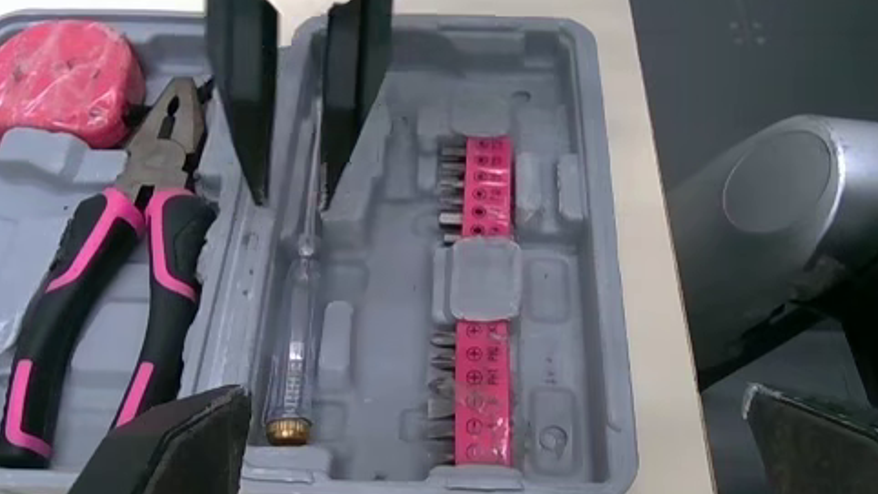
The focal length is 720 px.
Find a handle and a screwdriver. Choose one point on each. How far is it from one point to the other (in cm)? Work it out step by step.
Handle: at (99, 237), depth ≈ 23.6 cm
Screwdriver: at (294, 363), depth ≈ 22.1 cm
Difference in the image plane ≈ 7.9 cm
Depth difference = 23.6 - 22.1 = 1.5 cm
Total distance = sqrt(difference in the image plane^2 + depth difference^2) = sqrt(7.9^2 + 1.5^2) = 8.0 cm
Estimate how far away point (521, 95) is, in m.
0.278
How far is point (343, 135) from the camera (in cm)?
18.4
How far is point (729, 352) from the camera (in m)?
0.417
